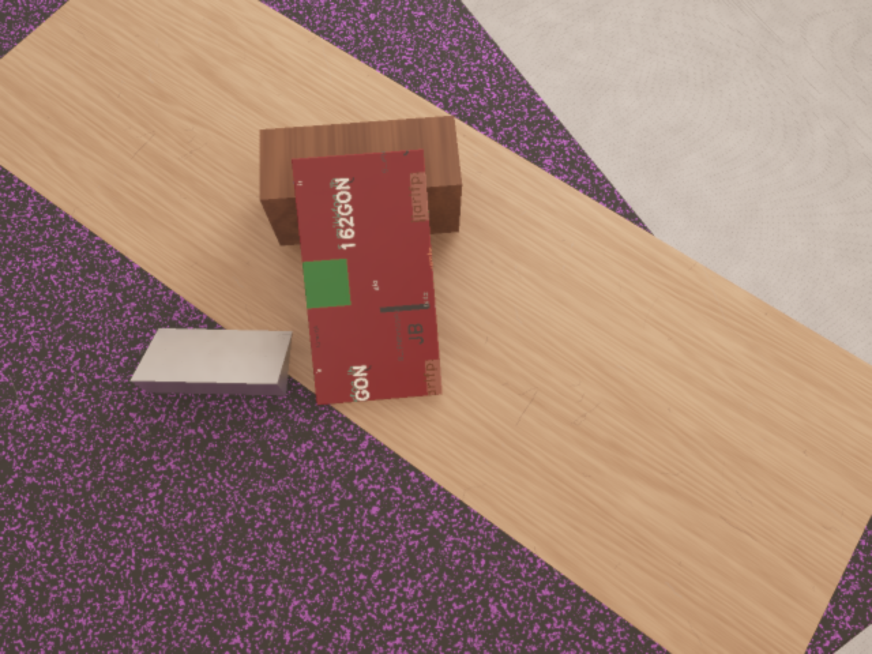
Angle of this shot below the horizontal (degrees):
70
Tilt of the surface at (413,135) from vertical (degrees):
90
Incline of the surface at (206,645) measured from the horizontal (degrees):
0
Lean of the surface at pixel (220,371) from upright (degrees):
58
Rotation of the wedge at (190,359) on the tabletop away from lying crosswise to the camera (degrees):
1
